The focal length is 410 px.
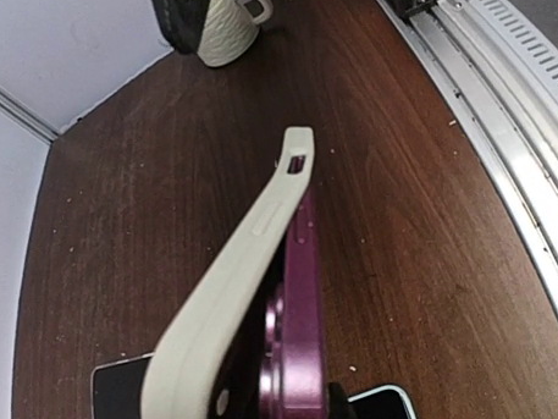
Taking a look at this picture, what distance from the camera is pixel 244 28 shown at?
539 millimetres

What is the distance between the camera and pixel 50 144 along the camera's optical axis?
2.669 feet

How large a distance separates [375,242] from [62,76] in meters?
0.738

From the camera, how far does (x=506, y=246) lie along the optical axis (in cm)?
27.5

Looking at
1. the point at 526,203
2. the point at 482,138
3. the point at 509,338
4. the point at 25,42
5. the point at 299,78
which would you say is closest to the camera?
the point at 509,338

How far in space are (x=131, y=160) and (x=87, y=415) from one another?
1.182 ft

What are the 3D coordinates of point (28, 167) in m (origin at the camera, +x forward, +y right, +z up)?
(0.762, -0.533, 0.082)

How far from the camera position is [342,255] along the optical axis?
1.133ft

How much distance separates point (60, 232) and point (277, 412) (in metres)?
0.655

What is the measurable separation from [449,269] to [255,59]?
0.387m

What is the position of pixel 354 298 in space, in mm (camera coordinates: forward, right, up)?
(322, 60, -72)

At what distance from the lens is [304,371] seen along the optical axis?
65 mm

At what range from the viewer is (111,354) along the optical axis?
0.433 m

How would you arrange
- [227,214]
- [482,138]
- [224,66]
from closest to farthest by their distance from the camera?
[482,138], [227,214], [224,66]

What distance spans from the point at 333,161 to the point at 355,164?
0.024m

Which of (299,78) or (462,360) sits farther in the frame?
(299,78)

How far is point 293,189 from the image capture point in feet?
0.376

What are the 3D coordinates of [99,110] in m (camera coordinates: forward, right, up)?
(0.731, -0.350, 0.188)

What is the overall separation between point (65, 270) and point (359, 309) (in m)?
0.454

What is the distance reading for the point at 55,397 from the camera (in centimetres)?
45.2

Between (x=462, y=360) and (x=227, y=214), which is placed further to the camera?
(x=227, y=214)

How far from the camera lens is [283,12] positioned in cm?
56.3
